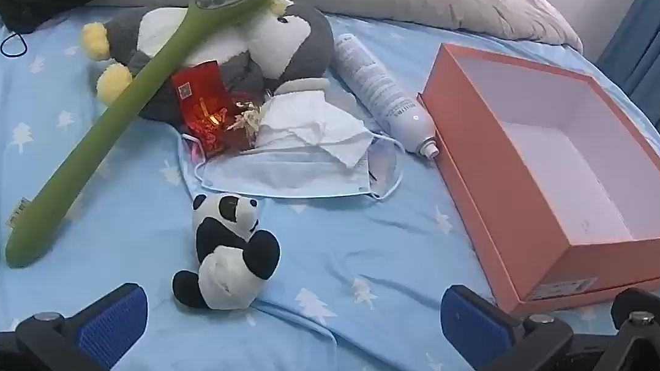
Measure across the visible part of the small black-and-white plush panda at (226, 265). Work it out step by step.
Physical size ≈ 9.9 cm
Opposite edges: (215, 308), (245, 198)
Size in pixels = √((245 - 215)² + (308 - 198)²) = 114 px
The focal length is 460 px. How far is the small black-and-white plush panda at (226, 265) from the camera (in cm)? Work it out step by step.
Distance = focal length · physical size / size in pixels = 460 · 9.9 / 114 = 39.9 cm
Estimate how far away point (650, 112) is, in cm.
190.8
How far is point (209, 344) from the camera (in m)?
0.357
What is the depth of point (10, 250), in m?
0.354
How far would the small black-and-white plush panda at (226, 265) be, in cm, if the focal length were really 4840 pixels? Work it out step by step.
Distance = focal length · physical size / size in pixels = 4840 · 9.9 / 114 = 420.3 cm
